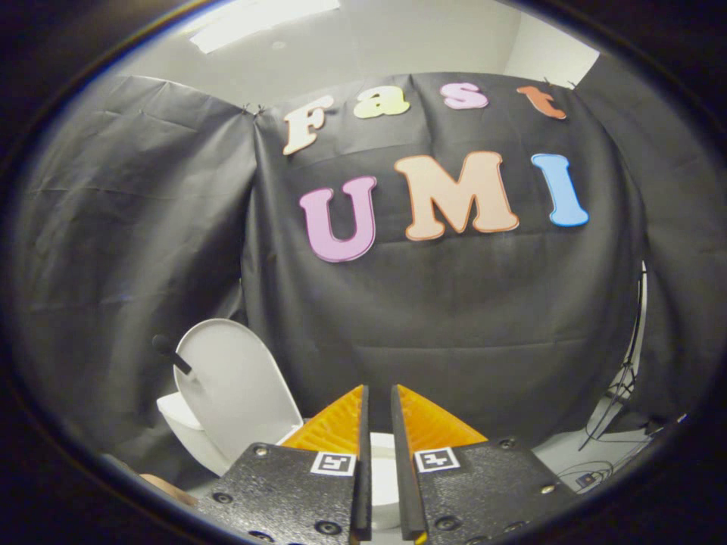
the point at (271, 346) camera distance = 81.7 centimetres.
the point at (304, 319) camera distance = 83.3 centimetres.
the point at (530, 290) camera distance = 57.8 centimetres.
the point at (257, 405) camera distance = 52.9 centimetres.
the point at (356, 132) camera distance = 81.2 centimetres.
